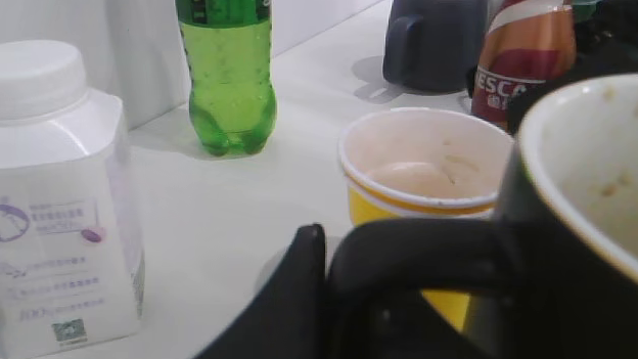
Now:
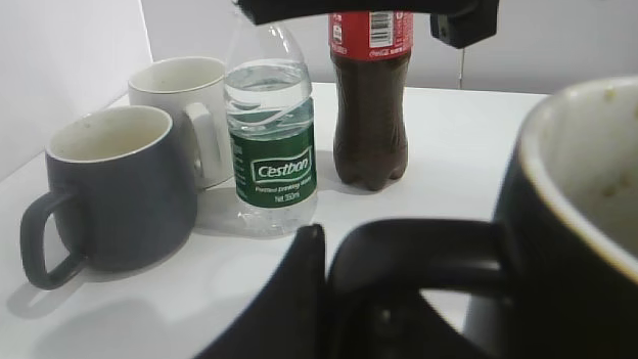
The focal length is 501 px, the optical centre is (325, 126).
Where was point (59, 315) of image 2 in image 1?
[393, 104]
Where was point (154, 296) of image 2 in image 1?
[457, 107]
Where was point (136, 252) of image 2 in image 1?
[443, 77]
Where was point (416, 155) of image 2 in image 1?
out of view
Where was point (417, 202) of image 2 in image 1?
out of view
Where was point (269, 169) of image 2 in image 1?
hidden
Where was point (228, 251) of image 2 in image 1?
hidden
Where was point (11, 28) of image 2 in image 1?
out of view
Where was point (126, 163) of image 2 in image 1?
[459, 3]
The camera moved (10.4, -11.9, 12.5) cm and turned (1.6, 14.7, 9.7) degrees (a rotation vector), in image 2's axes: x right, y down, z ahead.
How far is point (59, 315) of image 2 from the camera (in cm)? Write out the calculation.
In image 1: (393, 104)
Lens distortion: small
With the camera's turn undone = (393, 104) rotated by (-1.6, -14.7, -9.7) degrees = (261, 118)
Parallax in x = 261 - 59 = 202 px
Pixels from centre = 261 - 325 = -64 px
Depth = (focal length * move right - pixels from centre * move ahead) / parallax = (501 * 10.4 - (-64) * 12.5) / 202 = (5210.4 - (-800)) / 202 = 6010.4 / 202 = 29.8 cm
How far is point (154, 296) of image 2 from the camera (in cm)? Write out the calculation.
In image 1: (457, 107)
Lens distortion: small
With the camera's turn undone = (457, 107) rotated by (-1.6, -14.7, -9.7) degrees = (322, 111)
Parallax in y = 111 - 296 = -185 px
Pixels from centre = 111 - 126 = -15 px
Depth = (focal length * move down - pixels from centre * move ahead) / parallax = (501 * (-11.9) - (-15) * 12.5) / (-185) = (-5961.9 - (-187.5)) / (-185) = -5774.4 / (-185) = 31.2 cm
